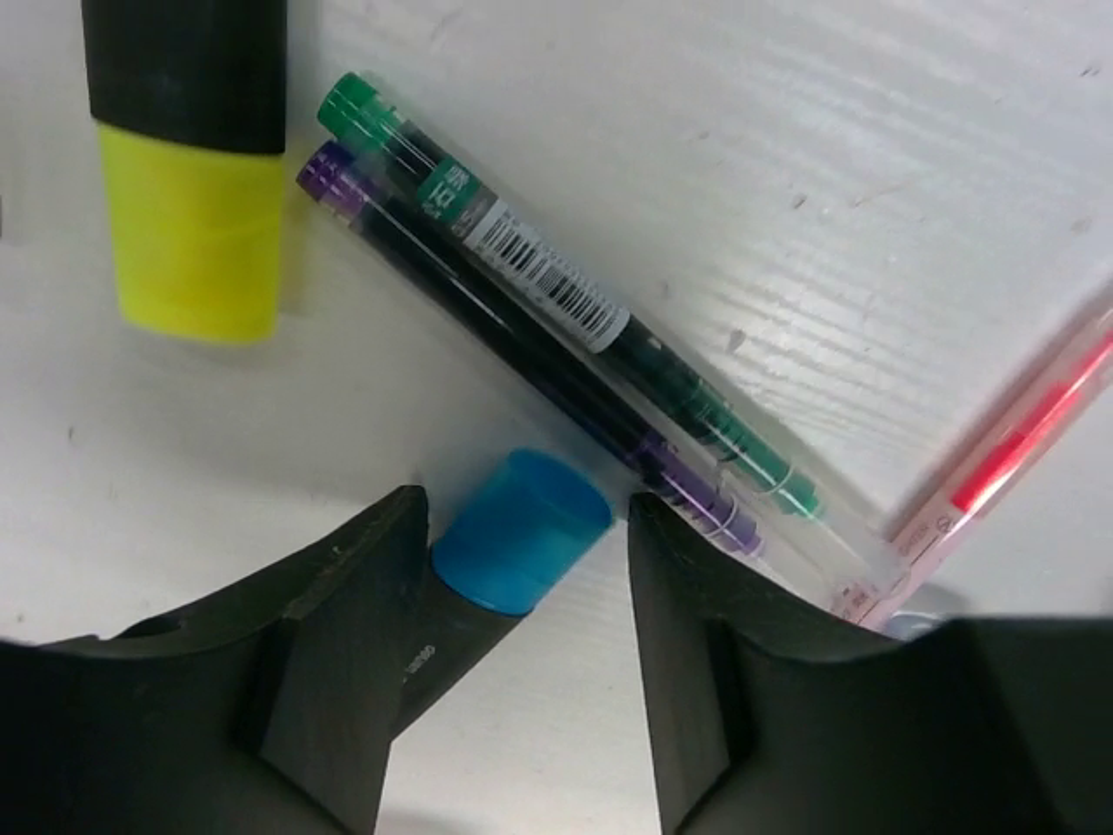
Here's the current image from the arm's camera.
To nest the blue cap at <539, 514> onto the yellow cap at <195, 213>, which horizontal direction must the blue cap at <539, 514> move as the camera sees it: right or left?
Left
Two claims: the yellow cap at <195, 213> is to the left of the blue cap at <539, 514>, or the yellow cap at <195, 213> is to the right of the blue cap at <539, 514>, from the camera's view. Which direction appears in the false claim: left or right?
Right
